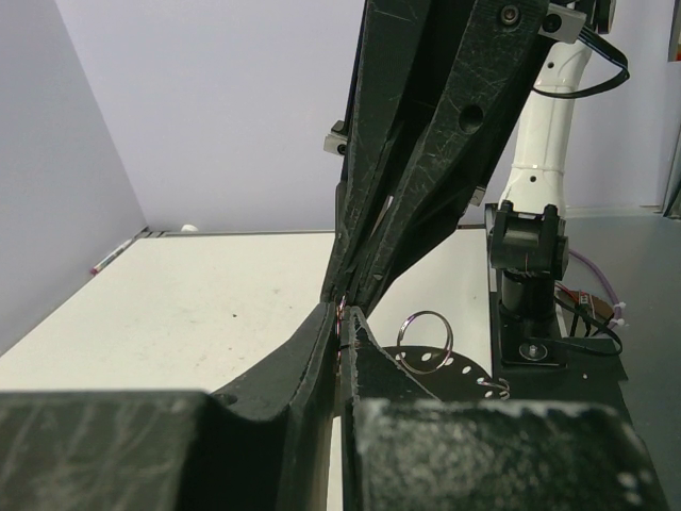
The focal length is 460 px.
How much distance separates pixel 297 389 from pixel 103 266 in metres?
0.958

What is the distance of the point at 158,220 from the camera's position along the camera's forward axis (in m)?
1.051

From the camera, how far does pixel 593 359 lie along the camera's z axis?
1.642ft

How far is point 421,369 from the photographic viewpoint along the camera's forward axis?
536 millimetres

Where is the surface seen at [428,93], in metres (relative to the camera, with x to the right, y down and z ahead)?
(0.032, -0.059, 0.167)

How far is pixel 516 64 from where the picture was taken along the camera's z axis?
0.486 feet

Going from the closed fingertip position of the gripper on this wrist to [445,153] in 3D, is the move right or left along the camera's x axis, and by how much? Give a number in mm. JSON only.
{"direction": "right", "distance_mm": 36}

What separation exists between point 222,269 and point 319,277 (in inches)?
7.30

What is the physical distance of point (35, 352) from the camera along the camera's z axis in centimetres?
69.1

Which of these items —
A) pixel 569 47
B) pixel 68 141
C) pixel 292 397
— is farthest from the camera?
pixel 68 141

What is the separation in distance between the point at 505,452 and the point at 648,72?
832 mm

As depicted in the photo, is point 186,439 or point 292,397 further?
point 292,397

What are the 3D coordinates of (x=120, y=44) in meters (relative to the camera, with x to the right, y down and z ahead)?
(-0.401, -0.385, 0.852)

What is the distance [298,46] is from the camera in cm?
77.6

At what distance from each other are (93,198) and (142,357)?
430mm

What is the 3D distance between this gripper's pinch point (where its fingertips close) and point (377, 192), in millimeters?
45

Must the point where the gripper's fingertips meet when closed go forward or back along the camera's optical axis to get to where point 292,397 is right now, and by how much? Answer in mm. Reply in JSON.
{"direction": "back", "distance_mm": 74}

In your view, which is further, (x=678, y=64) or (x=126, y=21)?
(x=126, y=21)

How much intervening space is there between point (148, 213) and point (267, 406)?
1067 mm

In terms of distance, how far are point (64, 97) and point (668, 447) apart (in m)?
1.029

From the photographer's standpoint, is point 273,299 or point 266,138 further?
point 266,138

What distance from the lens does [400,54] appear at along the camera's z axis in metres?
0.156

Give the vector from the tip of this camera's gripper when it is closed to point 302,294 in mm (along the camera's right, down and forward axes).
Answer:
(-57, 41, 559)

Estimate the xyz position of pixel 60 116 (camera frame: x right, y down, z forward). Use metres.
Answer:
(-0.505, -0.250, 0.843)

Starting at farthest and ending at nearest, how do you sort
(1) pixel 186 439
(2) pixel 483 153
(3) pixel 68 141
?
(3) pixel 68 141 → (2) pixel 483 153 → (1) pixel 186 439

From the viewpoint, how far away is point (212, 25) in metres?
0.792

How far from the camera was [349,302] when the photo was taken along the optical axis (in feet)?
0.544
